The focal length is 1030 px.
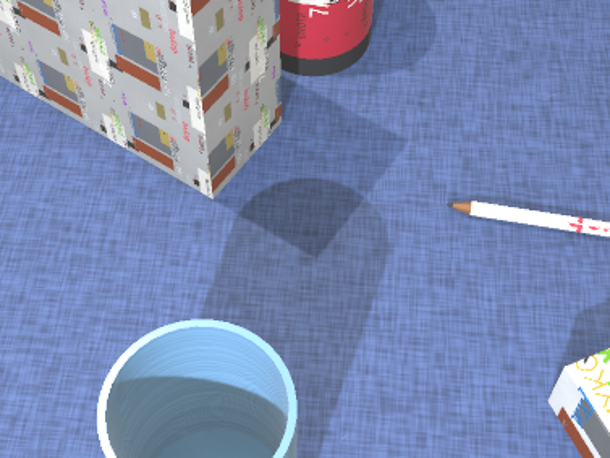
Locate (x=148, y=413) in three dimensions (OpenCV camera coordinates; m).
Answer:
(-0.065, 0.077, 0.430)

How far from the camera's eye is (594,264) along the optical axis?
531 millimetres

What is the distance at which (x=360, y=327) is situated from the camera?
510 millimetres

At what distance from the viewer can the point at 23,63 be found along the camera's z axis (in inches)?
22.30

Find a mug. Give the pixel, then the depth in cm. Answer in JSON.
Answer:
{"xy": [193, 444], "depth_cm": 47.2}

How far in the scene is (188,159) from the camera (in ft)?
1.748

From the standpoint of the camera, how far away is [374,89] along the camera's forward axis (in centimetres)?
59.3

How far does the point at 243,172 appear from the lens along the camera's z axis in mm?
561

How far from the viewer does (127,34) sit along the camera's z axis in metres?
0.477

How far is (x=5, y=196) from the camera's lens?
0.551 m
